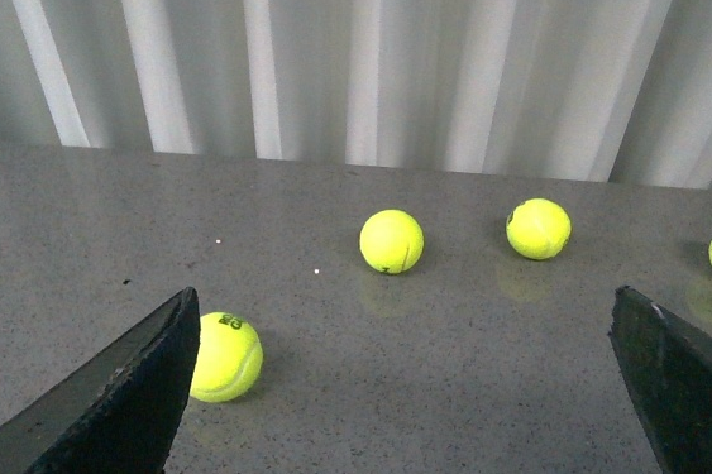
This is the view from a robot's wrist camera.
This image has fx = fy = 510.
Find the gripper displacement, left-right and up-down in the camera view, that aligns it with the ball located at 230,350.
Left 9.9 centimetres; down 20.8 centimetres.
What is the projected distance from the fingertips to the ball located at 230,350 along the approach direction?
Roughly 18.8 centimetres.
